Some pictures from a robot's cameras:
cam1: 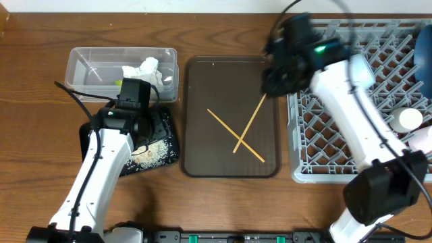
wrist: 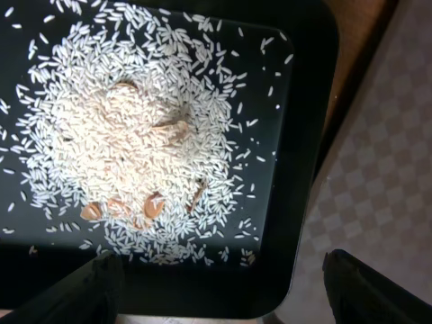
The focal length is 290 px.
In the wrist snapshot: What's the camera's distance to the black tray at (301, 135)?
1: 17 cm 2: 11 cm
1

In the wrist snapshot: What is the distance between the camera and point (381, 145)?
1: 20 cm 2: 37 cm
1

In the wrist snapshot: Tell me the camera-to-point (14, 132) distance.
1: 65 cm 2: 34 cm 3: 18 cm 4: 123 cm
3

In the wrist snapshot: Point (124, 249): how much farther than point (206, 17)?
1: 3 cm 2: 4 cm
1

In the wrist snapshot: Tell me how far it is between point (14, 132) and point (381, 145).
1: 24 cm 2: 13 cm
1

